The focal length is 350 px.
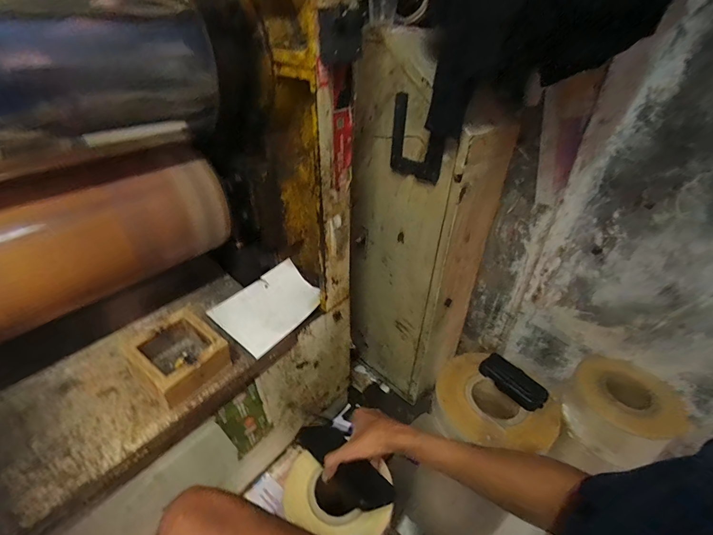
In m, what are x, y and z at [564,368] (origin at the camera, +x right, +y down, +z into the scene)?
(0.605, 0.294, 1.018)

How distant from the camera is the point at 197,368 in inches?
22.36

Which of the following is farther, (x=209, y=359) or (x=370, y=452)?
(x=209, y=359)

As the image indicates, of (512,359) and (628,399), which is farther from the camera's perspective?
(512,359)

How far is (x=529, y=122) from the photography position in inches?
29.41

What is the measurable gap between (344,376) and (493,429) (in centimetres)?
50.0

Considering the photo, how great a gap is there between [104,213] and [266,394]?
1.452 feet

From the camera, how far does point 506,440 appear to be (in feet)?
1.682

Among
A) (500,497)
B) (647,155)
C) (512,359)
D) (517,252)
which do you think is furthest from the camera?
(512,359)

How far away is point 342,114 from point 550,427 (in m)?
0.585

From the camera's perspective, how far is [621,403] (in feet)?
2.173

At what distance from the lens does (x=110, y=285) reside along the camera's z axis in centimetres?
55.8

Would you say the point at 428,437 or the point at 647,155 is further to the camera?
the point at 647,155

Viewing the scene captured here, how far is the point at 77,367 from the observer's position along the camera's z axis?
1.990 ft

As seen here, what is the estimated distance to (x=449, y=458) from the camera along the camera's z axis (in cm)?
43.0

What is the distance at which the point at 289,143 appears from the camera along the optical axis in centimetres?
68.5

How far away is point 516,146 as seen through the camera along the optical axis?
80.0cm

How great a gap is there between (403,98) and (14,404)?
2.820 feet

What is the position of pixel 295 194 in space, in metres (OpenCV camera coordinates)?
(-0.129, -0.154, 0.737)

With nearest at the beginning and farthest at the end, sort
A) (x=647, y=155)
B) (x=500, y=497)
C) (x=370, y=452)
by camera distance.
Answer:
(x=500, y=497) → (x=370, y=452) → (x=647, y=155)

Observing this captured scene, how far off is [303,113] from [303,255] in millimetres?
327

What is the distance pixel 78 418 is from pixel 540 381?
1.116 m

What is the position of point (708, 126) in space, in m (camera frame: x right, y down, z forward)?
(0.582, -0.233, 0.580)
